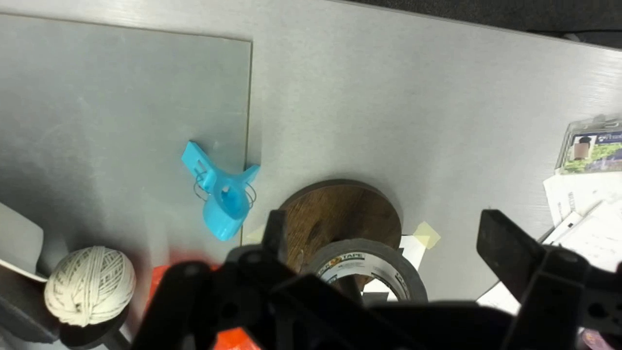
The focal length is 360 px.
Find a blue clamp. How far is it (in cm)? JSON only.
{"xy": [226, 198], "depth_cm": 30.2}
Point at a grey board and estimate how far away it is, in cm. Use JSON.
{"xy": [122, 97], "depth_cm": 32.7}
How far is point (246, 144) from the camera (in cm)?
37.2
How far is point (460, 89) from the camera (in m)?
0.380
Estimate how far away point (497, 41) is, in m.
0.360
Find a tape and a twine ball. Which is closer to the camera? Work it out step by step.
Tape: pixel (407, 269), depth ≈ 27.7 cm
Twine ball: pixel (89, 286), depth ≈ 34.4 cm
Comparison: 27.7 < 34.4
Answer: tape
